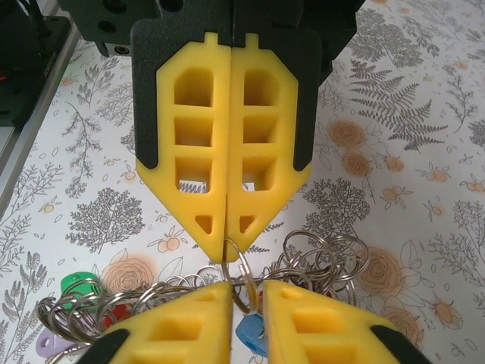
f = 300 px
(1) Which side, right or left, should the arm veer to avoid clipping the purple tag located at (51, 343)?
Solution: right
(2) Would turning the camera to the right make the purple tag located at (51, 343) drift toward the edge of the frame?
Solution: yes
